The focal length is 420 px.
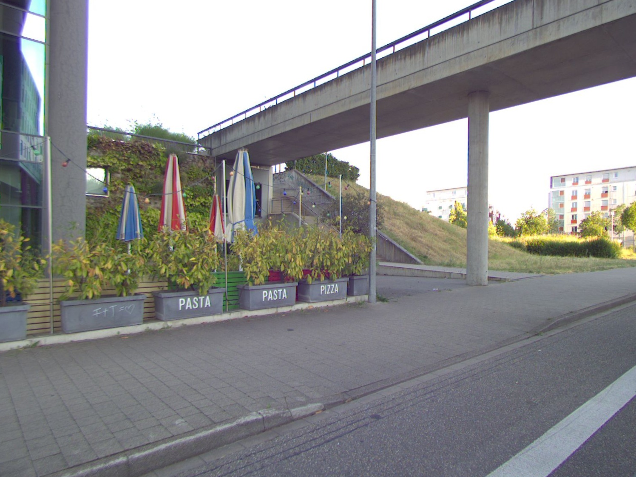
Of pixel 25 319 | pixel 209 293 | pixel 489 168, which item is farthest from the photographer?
pixel 489 168

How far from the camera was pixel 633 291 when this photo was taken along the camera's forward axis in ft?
34.4

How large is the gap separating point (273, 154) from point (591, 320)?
16.8 metres

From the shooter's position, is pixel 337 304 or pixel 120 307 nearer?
pixel 120 307

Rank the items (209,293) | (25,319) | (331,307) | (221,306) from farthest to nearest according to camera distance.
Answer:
(331,307)
(221,306)
(209,293)
(25,319)

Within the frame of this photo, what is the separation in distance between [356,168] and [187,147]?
13.1 meters

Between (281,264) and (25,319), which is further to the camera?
(281,264)

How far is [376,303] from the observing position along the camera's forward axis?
28.2 feet

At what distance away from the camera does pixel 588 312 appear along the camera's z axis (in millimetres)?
7991

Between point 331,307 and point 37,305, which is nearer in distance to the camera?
point 37,305

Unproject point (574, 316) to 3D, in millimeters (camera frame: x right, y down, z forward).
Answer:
(4677, 1366, 7532)

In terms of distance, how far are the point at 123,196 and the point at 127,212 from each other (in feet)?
2.04

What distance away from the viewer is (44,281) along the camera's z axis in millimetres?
5952

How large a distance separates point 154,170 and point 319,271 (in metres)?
14.3

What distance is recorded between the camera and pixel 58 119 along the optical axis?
7471 millimetres

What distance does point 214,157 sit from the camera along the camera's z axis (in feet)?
71.7

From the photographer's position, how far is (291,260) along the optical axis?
7817mm

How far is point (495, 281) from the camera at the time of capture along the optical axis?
12.7 m

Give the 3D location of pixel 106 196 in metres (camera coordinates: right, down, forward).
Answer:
(-9.19, -1.76, 18.68)

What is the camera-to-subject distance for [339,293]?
8.56 metres

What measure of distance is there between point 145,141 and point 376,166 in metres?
14.1

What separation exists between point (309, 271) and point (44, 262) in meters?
4.66

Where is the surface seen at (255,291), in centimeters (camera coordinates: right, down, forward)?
(-108, 88, 731)
